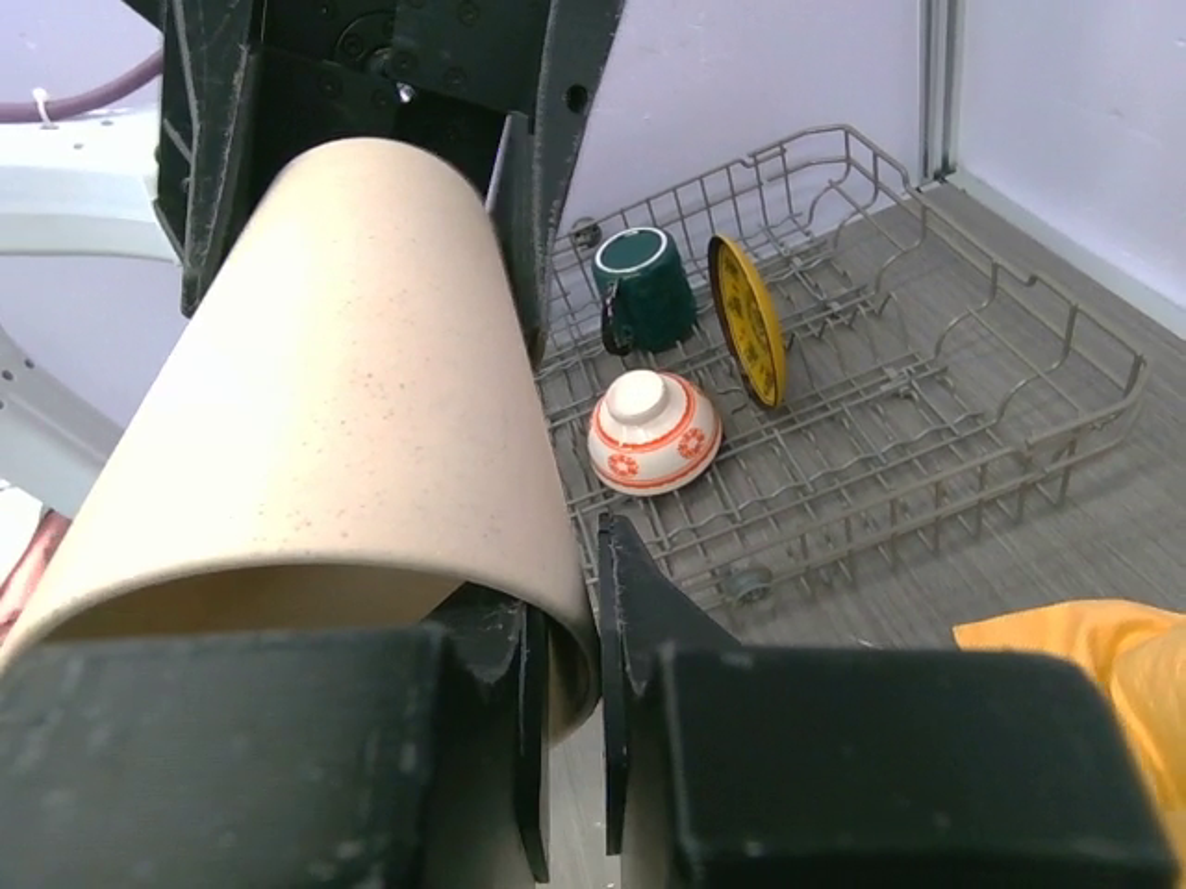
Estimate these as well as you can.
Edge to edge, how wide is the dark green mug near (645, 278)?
~8.5 centimetres
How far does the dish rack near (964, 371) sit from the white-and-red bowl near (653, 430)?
~26.0 centimetres
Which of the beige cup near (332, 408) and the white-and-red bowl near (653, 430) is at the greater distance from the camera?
the white-and-red bowl
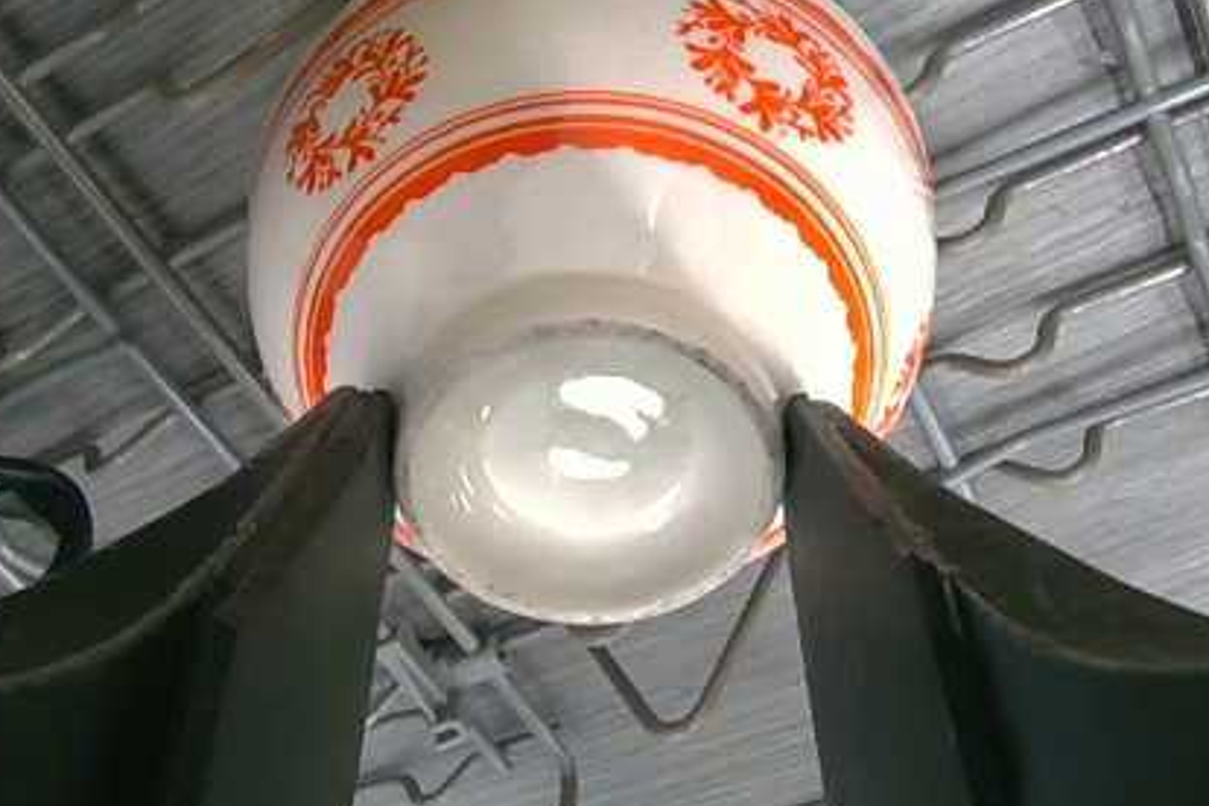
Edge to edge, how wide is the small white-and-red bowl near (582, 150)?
~8.6 centimetres
